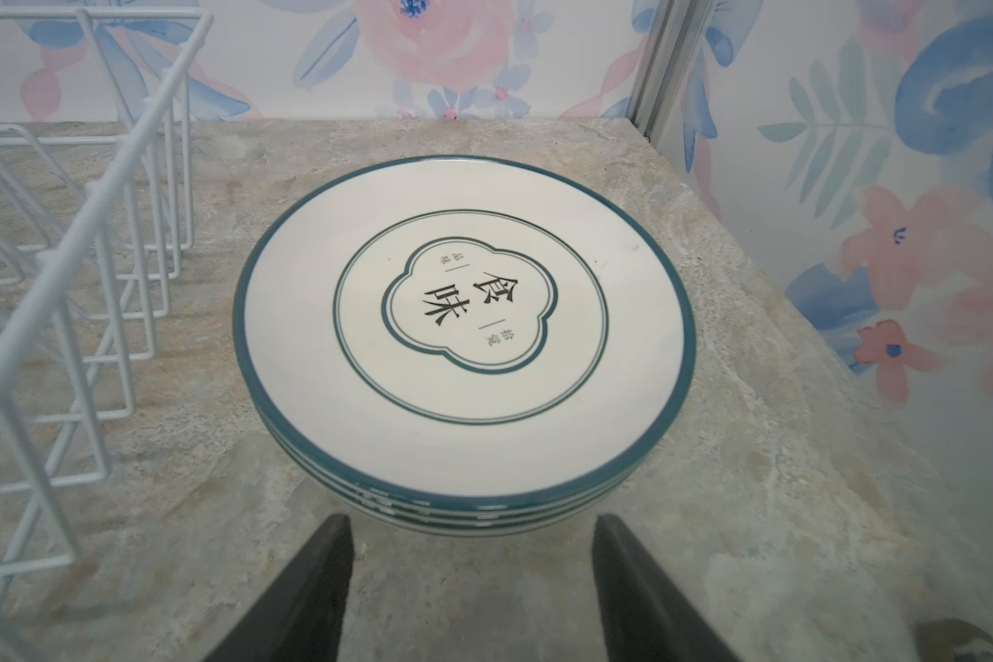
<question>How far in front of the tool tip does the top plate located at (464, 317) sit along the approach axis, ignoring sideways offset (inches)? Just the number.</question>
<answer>4.3</answer>
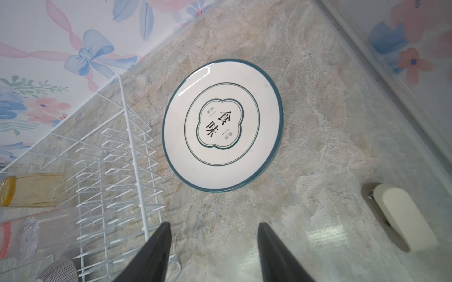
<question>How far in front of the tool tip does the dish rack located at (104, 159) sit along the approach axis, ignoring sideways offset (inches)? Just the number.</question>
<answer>10.8</answer>
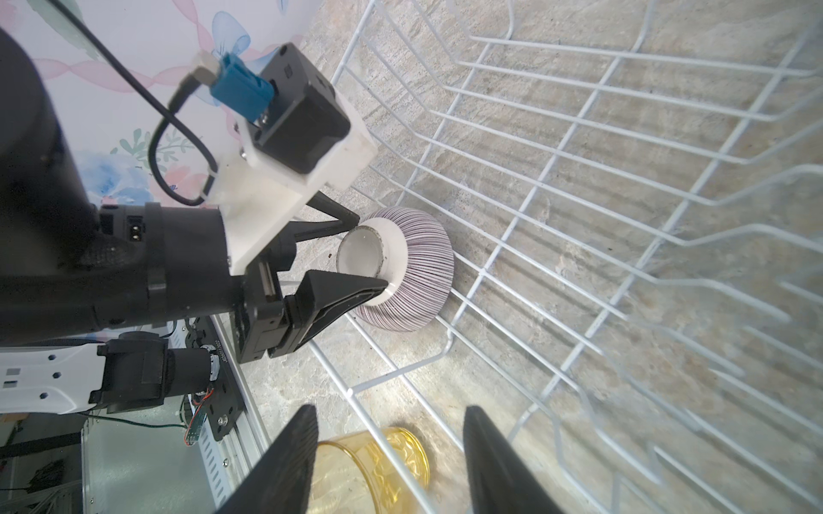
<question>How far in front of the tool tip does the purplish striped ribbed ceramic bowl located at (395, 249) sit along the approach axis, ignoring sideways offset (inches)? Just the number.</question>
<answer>5.3</answer>
